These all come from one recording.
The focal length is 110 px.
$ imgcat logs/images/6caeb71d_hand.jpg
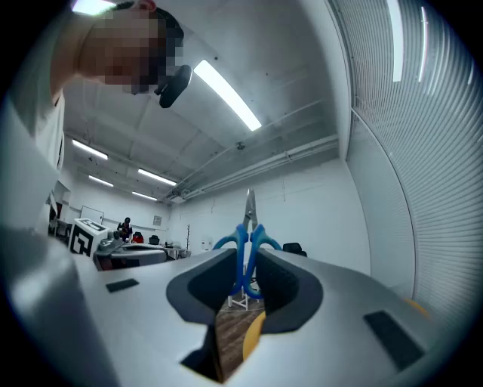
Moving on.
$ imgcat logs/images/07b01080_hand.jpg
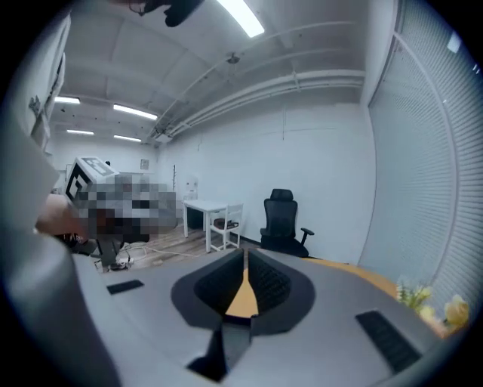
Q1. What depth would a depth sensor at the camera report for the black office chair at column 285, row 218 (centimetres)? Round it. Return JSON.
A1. {"estimate_cm": 164}

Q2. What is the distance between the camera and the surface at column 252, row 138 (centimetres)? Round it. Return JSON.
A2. {"estimate_cm": 220}

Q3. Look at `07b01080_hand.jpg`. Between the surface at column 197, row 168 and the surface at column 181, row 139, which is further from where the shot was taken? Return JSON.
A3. {"estimate": "surface at column 181, row 139"}

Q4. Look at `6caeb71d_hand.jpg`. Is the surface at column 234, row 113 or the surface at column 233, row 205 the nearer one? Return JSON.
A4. {"estimate": "surface at column 234, row 113"}

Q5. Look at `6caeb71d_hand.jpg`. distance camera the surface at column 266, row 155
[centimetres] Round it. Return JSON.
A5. {"estimate_cm": 293}

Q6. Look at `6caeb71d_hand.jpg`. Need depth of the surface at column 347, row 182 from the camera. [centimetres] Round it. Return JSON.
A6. {"estimate_cm": 168}

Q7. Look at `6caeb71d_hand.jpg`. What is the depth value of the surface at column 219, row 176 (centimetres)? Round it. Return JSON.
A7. {"estimate_cm": 386}

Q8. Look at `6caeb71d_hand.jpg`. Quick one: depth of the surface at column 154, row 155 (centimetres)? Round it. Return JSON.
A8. {"estimate_cm": 329}

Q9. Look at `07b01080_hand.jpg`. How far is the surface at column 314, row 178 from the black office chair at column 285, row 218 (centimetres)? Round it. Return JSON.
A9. {"estimate_cm": 77}

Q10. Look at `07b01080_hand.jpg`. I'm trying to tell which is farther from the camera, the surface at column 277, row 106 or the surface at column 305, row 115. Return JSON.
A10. {"estimate": "surface at column 277, row 106"}

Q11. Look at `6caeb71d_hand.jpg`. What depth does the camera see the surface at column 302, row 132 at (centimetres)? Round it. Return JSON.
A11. {"estimate_cm": 238}

